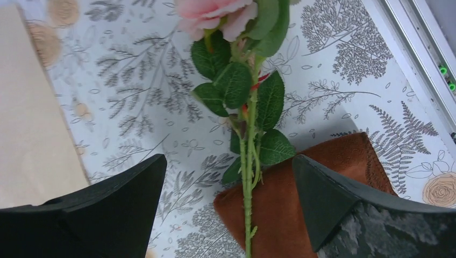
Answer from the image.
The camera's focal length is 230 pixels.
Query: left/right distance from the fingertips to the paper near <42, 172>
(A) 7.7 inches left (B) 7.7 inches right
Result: A
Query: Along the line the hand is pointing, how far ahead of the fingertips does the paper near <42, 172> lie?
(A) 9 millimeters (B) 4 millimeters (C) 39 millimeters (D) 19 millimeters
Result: C
